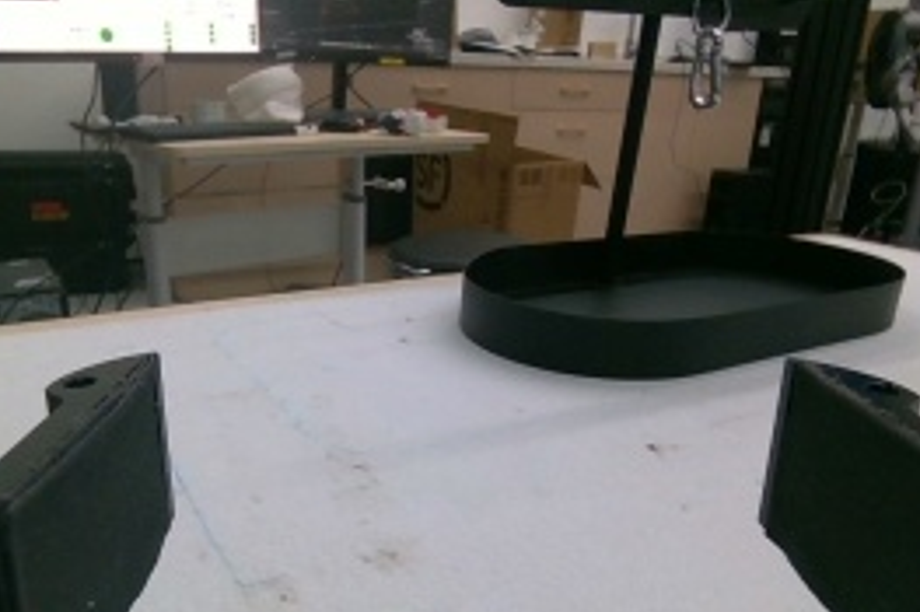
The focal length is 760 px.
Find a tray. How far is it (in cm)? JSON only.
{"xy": [543, 316], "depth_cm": 37.6}
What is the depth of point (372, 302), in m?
0.507
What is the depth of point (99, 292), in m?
2.017
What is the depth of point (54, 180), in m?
1.892
